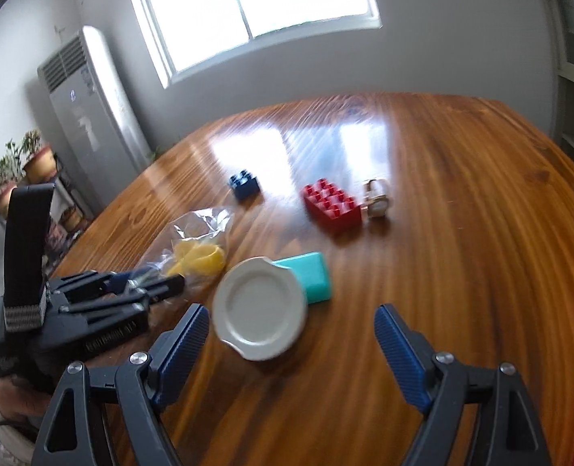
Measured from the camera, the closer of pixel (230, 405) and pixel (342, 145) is pixel (230, 405).
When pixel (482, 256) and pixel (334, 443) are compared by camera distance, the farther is pixel (482, 256).
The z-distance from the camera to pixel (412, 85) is 35.9 inches.
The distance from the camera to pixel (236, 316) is 6.0 inches.
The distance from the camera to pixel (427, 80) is 34.0 inches.
